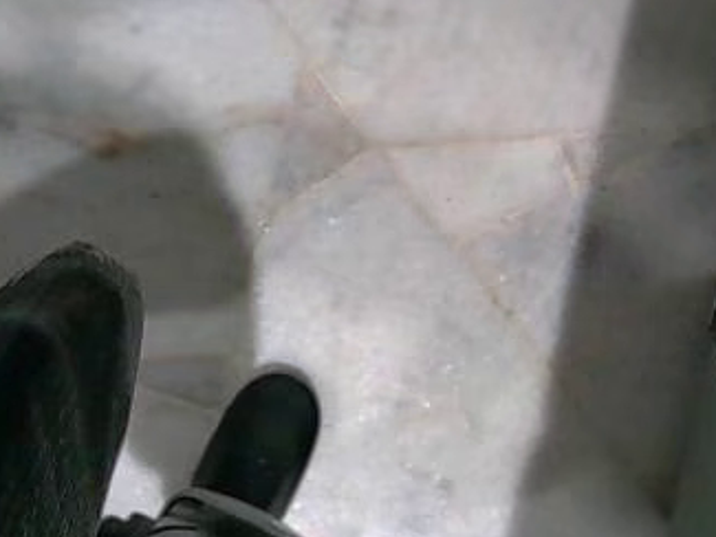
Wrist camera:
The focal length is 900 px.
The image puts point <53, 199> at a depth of 63.2 cm.
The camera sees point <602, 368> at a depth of 69.3 cm.
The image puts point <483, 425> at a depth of 67.8 cm.
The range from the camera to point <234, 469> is 60.1 cm.
